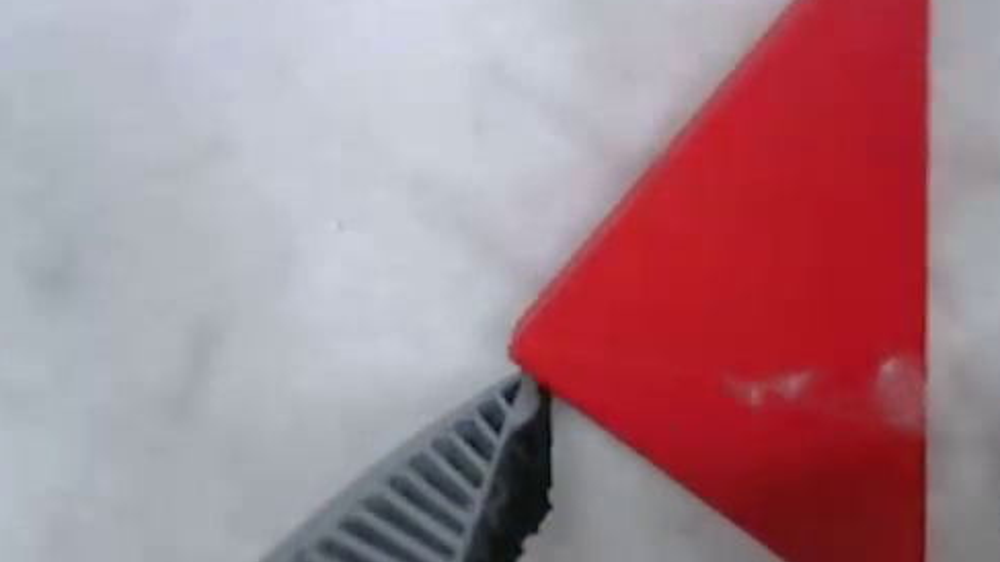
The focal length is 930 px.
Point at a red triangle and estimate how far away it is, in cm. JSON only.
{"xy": [734, 325], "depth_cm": 11.0}
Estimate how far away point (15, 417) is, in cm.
12.5
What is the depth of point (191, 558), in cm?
13.1
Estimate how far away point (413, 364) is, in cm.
11.8
